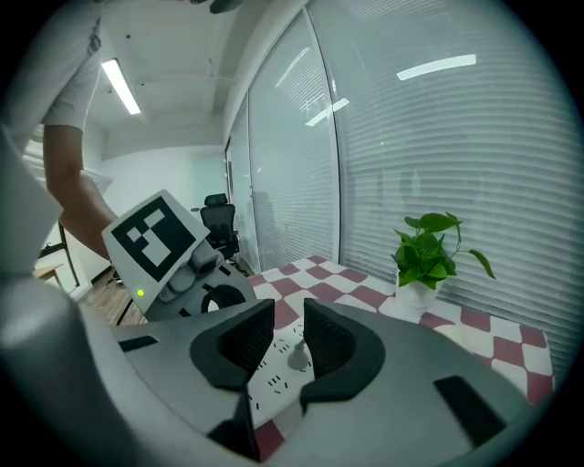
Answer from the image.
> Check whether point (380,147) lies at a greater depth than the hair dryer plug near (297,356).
yes
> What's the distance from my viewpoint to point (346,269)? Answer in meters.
0.458 meters
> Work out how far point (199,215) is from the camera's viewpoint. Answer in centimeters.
268.3 centimeters
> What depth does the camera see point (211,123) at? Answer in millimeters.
2535 millimeters
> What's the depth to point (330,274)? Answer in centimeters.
43.8 centimeters
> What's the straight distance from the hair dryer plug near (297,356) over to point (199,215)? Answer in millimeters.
3293 millimeters
